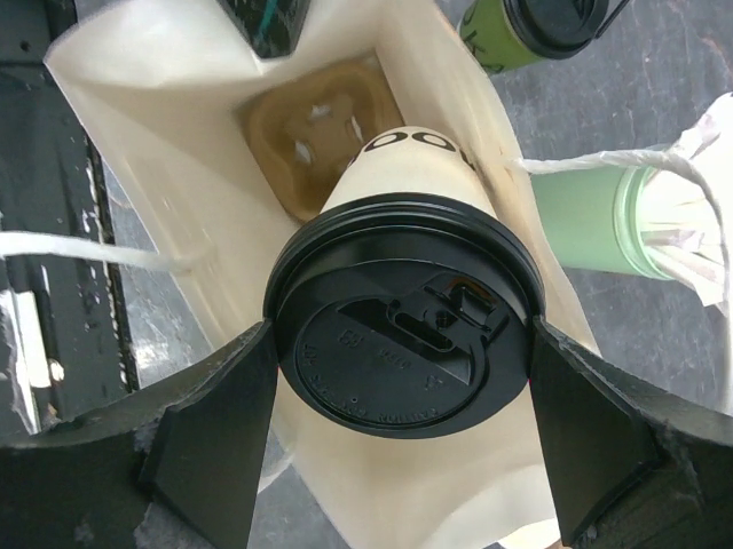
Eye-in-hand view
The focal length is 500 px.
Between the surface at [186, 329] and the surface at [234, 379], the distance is three hundred twenty-two millimetres.
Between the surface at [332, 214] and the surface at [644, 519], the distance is one hundred one millimetres.
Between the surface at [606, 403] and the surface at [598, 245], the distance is three hundred forty-nine millimetres.
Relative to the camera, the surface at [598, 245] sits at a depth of three hundred ninety-seven millimetres.
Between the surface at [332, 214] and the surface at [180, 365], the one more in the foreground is the surface at [332, 214].
